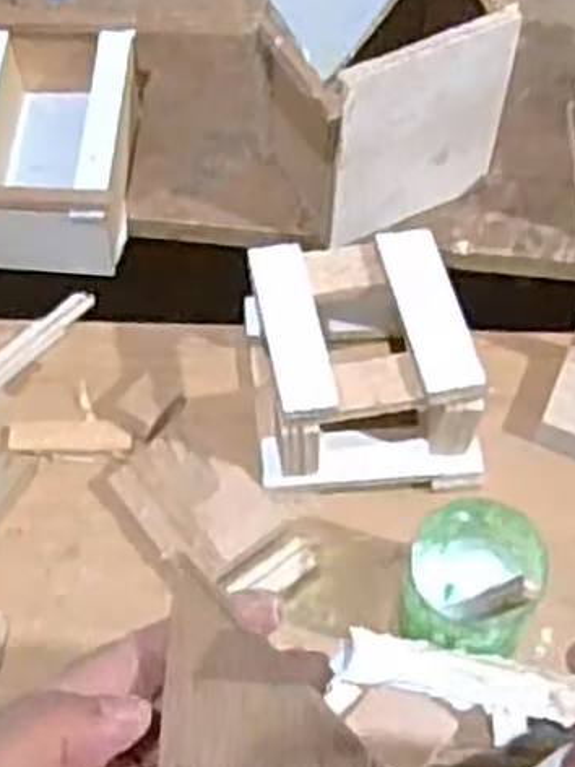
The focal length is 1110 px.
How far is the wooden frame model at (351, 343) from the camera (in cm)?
54.4
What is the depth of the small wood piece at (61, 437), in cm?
58.8
